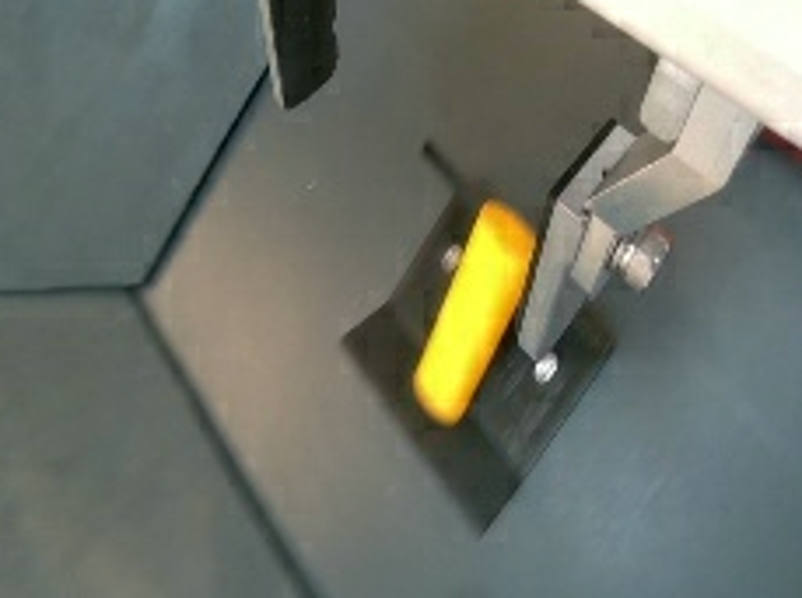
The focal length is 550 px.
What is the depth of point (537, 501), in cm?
32.1
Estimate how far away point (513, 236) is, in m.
0.264
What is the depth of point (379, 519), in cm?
35.7
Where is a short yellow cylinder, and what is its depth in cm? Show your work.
Pixel: (485, 295)
Opposite edges: (446, 303), (505, 327)
Size in the image = √((505 − 446)² + (327 − 303)²) = 64 px
True size ≈ 3.2 cm
Distance = focal length × true size / size in the image = 550 × 3.2 / 64 = 27.5 cm
